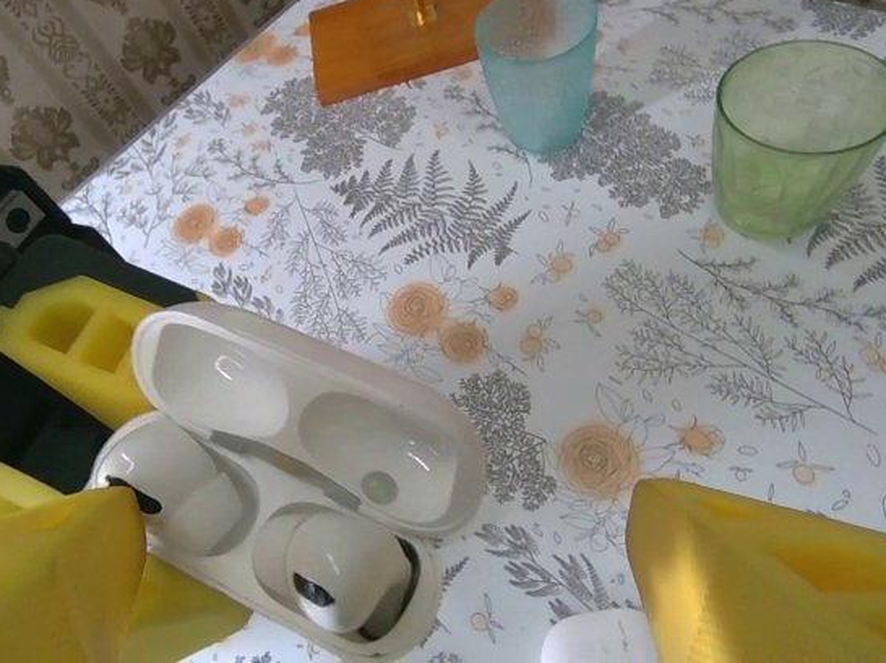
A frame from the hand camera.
Tell me the move, in the camera's own directions (left/right, up/down, forward/back), that brings the white earbud at pixel 190,504 to where the green cup at pixel 804,107 is. Use centimetres. Use signs: + is right and down and forward. Return JSON.
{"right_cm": 27.1, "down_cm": -13.0, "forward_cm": 25.9}
For the gripper to line itself up with the blue cup at pixel 537,31, does it need to move left or right? Return JSON.
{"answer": "right"}
depth check: moving the white earbud to the blue cup at pixel 537,31, does it go closer to the camera or farther from it? Return JSON.
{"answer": "farther"}
